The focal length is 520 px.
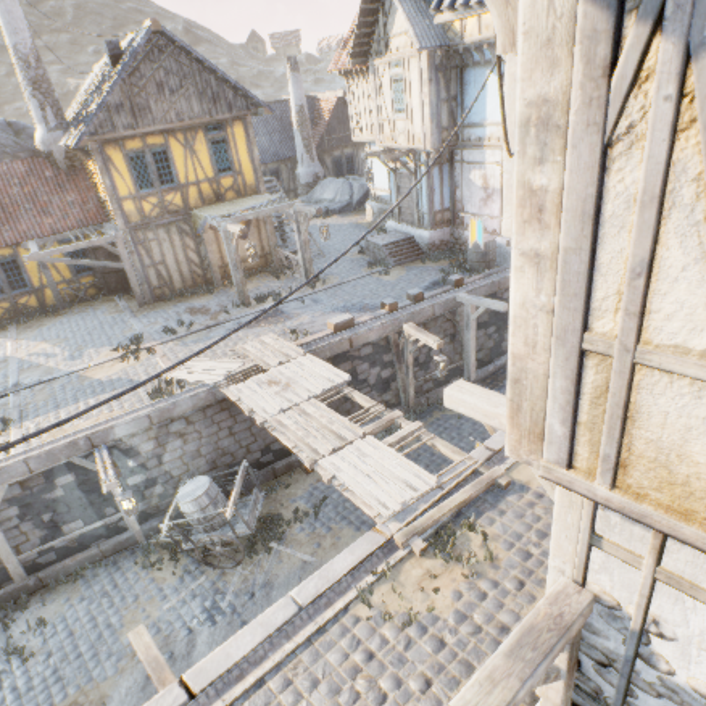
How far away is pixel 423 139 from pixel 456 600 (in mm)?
16539

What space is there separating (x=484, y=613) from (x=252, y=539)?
743cm

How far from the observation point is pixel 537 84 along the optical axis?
2.55m

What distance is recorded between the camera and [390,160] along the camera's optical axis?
850 inches

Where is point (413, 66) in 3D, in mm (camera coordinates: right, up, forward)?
(2056, 9734, 18657)

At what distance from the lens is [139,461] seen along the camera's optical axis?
13.1 metres

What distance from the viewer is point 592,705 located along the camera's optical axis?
4.18 meters

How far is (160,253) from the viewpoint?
2017cm

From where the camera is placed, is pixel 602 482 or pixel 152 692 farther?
pixel 152 692

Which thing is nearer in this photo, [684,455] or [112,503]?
[684,455]

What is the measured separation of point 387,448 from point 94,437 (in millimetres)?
7359

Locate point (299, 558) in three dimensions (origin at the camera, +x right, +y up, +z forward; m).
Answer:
(-1.32, -5.05, 12.18)

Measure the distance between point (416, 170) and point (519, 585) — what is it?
1692cm

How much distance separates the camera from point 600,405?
2911 millimetres

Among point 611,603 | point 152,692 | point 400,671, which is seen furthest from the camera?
point 152,692

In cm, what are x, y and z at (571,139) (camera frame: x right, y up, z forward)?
(100, 97, 248)

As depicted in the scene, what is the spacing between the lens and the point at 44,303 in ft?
69.7

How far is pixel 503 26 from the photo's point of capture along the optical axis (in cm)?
265

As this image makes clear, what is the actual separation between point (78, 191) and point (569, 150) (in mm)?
23187

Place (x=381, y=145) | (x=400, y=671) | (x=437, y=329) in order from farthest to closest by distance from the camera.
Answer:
1. (x=381, y=145)
2. (x=437, y=329)
3. (x=400, y=671)

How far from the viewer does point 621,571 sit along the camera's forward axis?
3.48 meters

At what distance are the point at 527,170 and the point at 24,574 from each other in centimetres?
1436

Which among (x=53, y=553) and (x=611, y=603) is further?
(x=53, y=553)
